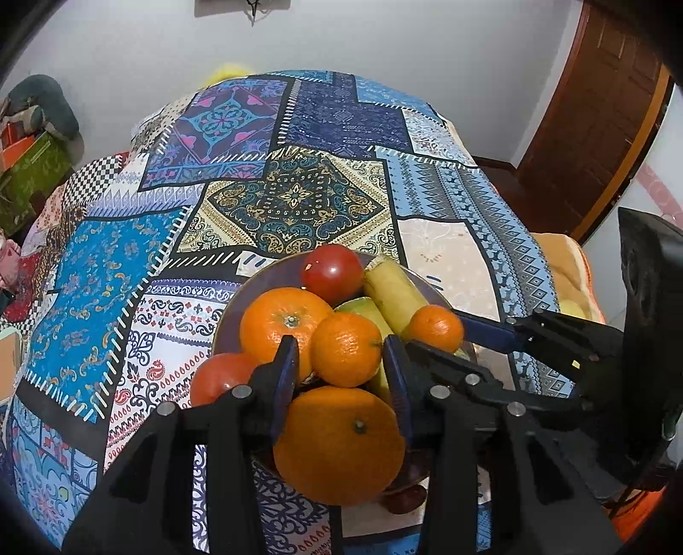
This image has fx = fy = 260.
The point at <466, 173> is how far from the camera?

Roughly 36.2 cm

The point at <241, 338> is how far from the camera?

Roughly 14.4 cm

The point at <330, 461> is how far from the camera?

Roughly 9.1 cm

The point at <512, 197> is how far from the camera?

Roughly 159.7 cm

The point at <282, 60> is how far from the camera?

Roughly 87.5 cm

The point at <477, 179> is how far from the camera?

Roughly 35.9 cm

